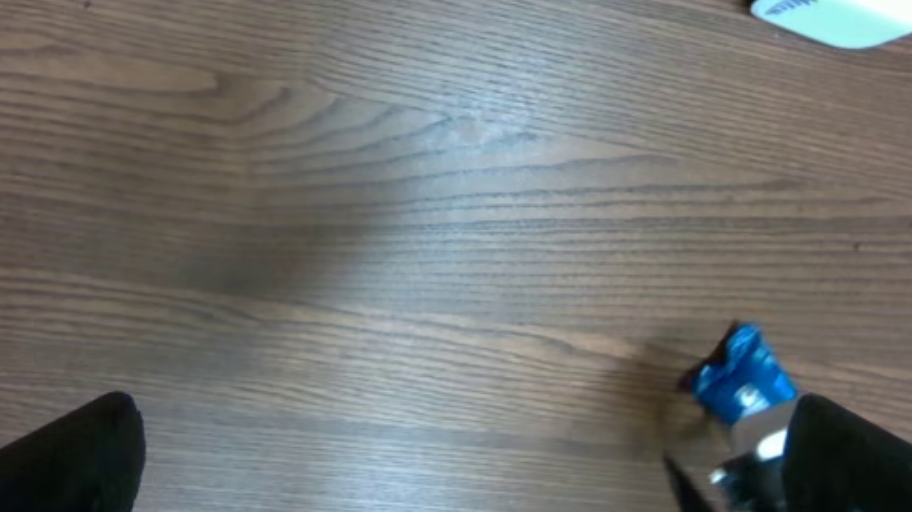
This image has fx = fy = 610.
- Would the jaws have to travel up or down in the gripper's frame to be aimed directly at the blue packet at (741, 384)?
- down
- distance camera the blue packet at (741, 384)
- 39.6 cm
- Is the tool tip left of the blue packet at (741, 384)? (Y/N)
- Y
